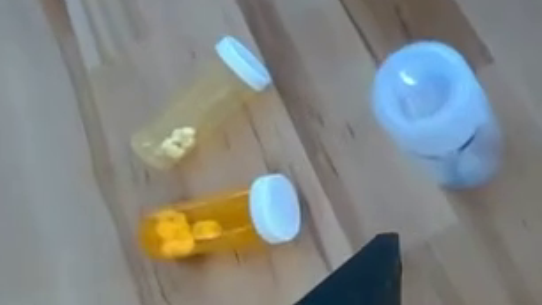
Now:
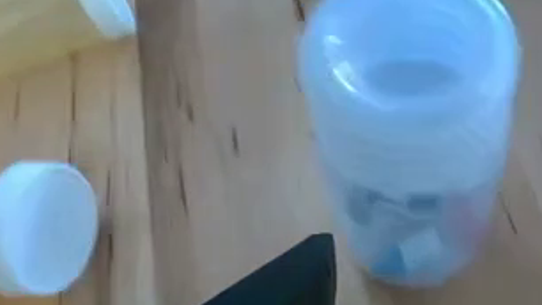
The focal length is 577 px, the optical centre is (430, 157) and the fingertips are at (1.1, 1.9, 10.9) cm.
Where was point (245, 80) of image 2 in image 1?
[343, 89]
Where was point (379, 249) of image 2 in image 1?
[447, 172]
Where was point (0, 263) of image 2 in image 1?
[266, 230]
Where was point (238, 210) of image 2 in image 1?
[366, 170]
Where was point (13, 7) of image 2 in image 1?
[209, 93]
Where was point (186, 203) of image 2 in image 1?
[338, 174]
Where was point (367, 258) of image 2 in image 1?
[443, 177]
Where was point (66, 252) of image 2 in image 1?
[290, 218]
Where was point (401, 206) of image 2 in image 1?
[448, 156]
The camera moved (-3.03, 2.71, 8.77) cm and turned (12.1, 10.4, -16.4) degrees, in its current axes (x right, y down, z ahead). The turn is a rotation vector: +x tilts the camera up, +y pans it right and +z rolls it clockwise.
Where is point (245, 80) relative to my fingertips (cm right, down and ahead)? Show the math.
Same point in image 1: (343, 89)
Lens distortion: small
With the camera's turn undone = (343, 89) rotated by (-12.1, -10.4, 16.4) degrees = (240, 172)
Parallax in y = 172 − 80 = 92 px
Pixels from centre = 172 − 157 = 15 px
Depth = (focal length × move down − pixels from centre × move ahead) ÷ parallax = (577 × 2.71 − 15 × 8.77) ÷ 92 = (1563.67 − 131.55) ÷ 92 = 1432.12 ÷ 92 = 15.6 cm
Right of the camera = (x − centre x) × depth ÷ focal length = (245 − 430) × 15.6 ÷ 577 = -5.0 cm
Down from the camera = (y − centre y) × depth ÷ focal length = (80 − 157) × 15.6 ÷ 577 = -2.1 cm
Offset = (right, down, depth) − fingertips = (-5.0, -2.1, 15.6) − (1.1, 1.9, 10.9) = (-6.1, -4.0, 4.7) cm
Would the fingertips close on that exact spot? no
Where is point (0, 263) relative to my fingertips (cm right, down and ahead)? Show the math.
Same point in image 1: (266, 230)
Lens distortion: small
With the camera's turn undone = (266, 230) rotated by (-12.1, -10.4, 16.4) degrees = (101, 296)
Parallax in x = 101 − 0 = 101 px
Pixels from centre = 101 − 430 = -329 px
Depth = (focal length × move right − pixels from centre × move ahead) ÷ parallax = (577 × (-3.03) − (-329) × 8.77) ÷ 101 = (-1748.31 − (-2885.33)) ÷ 101 = 1137.02 ÷ 101 = 11.3 cm
Right of the camera = (x − centre x) × depth ÷ focal length = (0 − 430) × 11.3 ÷ 577 = -8.4 cm
Down from the camera = (y − centre y) × depth ÷ focal length = (263 − 157) × 11.3 ÷ 577 = 2.1 cm
Offset = (right, down, depth) − fingertips = (-8.4, 2.1, 11.3) − (1.1, 1.9, 10.9) = (-9.5, 0.2, 0.4) cm
Would the fingertips close on that exact spot? no
